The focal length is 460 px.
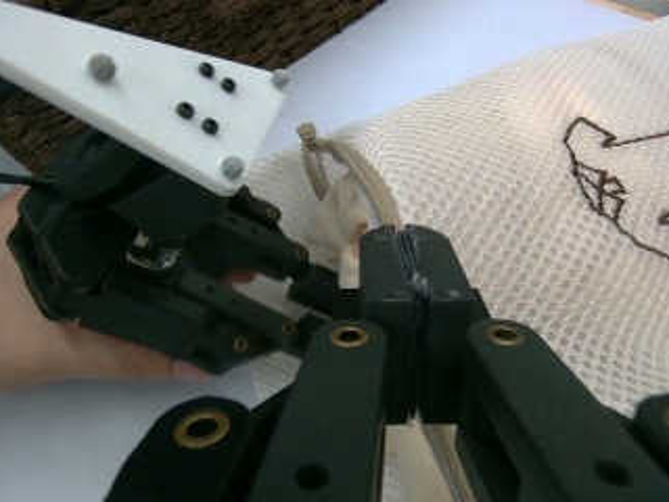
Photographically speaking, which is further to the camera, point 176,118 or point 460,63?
point 460,63

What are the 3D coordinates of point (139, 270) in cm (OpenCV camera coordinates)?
(-6.5, 0.7, 15.7)

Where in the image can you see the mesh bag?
(559,229)

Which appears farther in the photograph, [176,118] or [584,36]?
[584,36]

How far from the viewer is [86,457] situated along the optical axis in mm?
221

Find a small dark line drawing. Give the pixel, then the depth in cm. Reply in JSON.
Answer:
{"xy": [653, 183], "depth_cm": 21.9}

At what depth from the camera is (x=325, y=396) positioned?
0.198 feet

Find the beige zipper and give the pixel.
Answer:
[360, 174]

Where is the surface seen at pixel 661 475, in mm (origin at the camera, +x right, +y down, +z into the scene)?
(35, 24, 45)

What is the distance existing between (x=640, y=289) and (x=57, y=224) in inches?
8.80

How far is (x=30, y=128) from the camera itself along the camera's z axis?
264 mm

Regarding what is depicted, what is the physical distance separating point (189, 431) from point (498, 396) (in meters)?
0.041

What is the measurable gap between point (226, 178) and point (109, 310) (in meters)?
0.058

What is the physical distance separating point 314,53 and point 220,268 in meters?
0.233

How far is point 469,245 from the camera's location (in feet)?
0.581

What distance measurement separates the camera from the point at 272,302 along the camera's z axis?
0.725ft

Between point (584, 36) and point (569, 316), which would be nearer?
point (569, 316)

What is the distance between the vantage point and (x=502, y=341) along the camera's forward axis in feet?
0.231

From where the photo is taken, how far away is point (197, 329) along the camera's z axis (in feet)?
0.523

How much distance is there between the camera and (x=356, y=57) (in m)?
0.349
